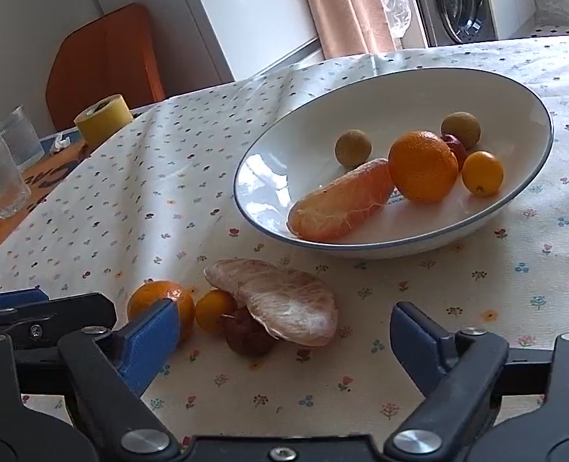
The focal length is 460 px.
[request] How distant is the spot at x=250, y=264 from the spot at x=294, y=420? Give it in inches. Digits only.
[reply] 3.8
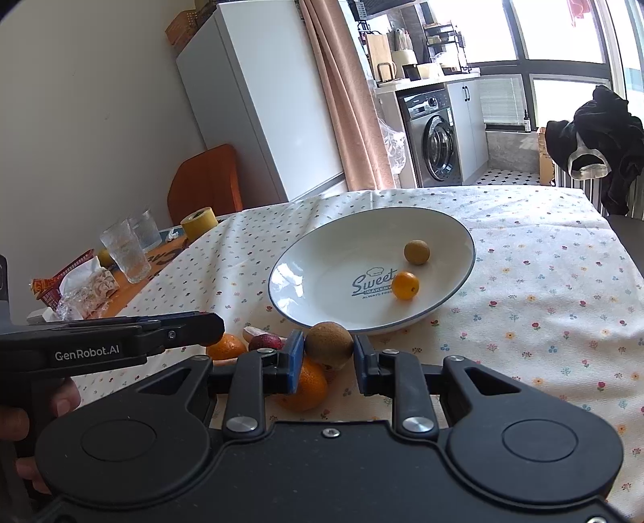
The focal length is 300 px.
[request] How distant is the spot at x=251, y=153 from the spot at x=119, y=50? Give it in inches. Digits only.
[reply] 37.4
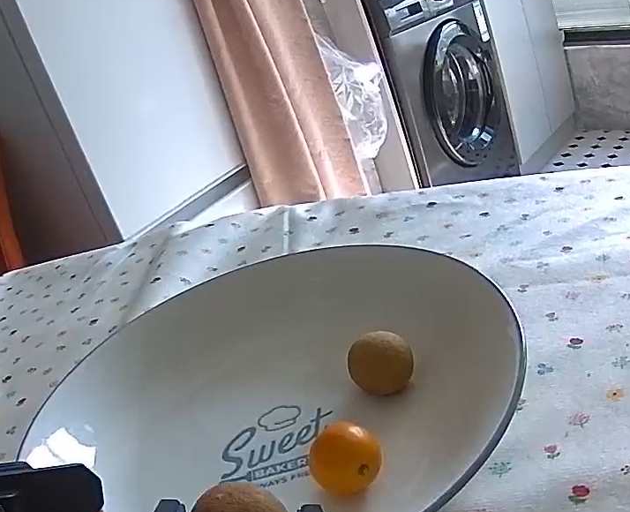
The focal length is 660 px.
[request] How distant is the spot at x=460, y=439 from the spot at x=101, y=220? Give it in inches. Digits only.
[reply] 37.9
